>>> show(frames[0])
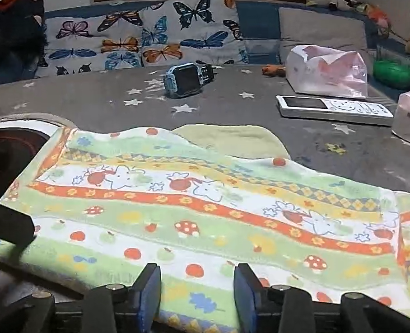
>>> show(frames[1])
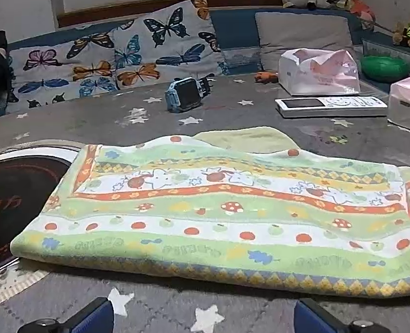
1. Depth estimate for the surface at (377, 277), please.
approx. 198 mm
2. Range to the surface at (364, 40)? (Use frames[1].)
approx. 2105 mm
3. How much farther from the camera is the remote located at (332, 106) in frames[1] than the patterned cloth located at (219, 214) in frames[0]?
265 mm
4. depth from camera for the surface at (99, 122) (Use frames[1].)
approx. 509 mm
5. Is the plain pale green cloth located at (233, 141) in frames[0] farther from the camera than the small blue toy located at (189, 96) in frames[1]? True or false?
false
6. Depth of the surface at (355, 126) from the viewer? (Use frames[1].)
approx. 446 mm
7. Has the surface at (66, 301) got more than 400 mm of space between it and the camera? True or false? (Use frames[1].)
false
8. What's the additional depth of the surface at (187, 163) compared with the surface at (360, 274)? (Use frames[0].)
approx. 77 mm
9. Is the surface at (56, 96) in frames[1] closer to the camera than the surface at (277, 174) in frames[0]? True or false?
false
